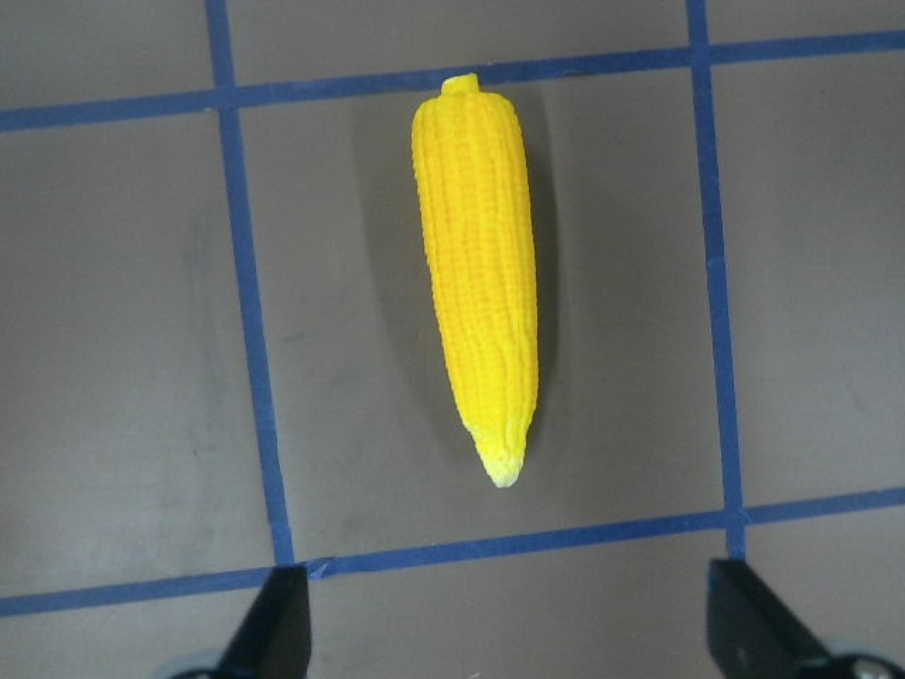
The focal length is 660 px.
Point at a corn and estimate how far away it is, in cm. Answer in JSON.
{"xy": [480, 270], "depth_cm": 29.1}
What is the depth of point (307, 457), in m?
0.336
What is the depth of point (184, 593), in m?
0.339
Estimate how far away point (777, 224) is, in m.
0.340
